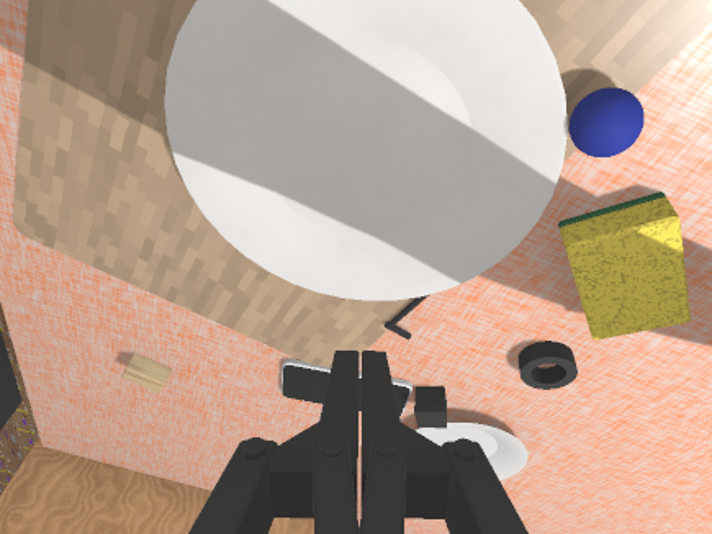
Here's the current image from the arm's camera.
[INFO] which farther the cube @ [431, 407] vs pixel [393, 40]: cube @ [431, 407]
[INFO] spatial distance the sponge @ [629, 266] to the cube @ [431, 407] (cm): 24.9
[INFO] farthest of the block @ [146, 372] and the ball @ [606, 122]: block
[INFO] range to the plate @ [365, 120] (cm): 31.7
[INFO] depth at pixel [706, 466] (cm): 55.4
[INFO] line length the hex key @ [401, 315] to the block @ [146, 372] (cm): 31.1
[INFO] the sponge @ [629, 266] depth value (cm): 33.7
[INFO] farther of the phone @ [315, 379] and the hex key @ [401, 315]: phone
